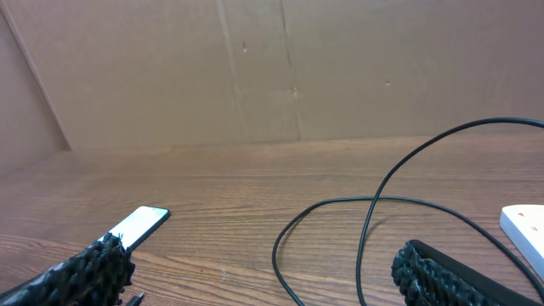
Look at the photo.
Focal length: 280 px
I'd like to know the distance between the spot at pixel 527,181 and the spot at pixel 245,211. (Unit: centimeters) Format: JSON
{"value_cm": 40.0}
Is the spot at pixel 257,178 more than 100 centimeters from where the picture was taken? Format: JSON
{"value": false}
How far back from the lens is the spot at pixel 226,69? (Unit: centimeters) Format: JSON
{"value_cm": 63.8}
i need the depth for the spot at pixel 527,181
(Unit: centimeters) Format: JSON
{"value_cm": 37.3}
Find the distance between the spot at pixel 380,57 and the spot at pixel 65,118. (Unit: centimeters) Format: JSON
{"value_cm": 95.8}
